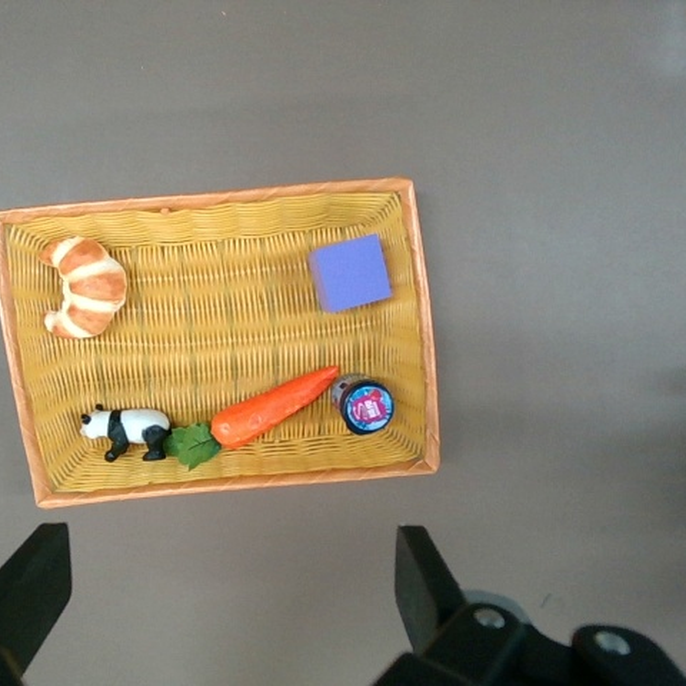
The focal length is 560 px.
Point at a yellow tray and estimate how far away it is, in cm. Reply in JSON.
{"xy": [206, 197], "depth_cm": 51.1}
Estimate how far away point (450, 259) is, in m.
0.581
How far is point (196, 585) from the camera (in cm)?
60.7
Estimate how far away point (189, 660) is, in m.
0.614
